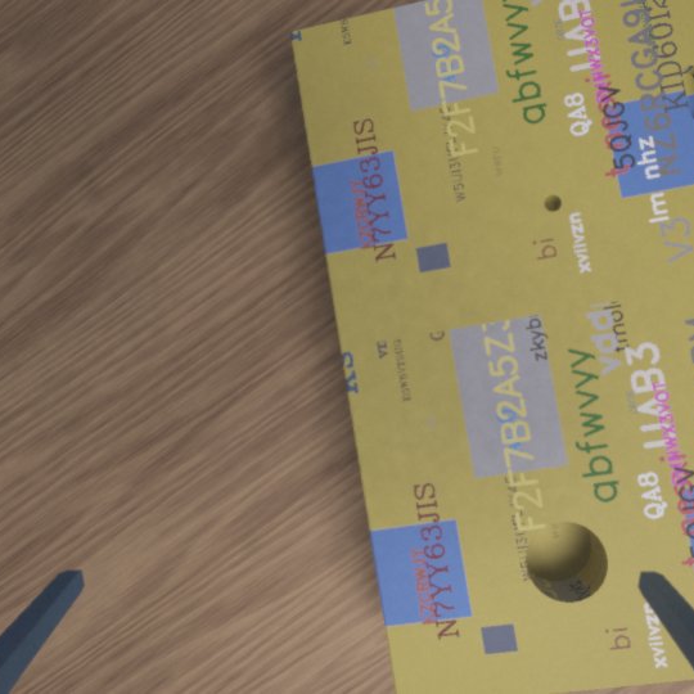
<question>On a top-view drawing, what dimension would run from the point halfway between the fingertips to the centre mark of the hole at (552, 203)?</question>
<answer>about 9 cm</answer>
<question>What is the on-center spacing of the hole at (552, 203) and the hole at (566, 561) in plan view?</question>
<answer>about 9 cm</answer>
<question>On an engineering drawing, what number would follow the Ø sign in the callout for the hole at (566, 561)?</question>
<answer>about 2 cm</answer>
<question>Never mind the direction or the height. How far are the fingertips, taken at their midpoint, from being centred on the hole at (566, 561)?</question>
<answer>about 5 cm</answer>
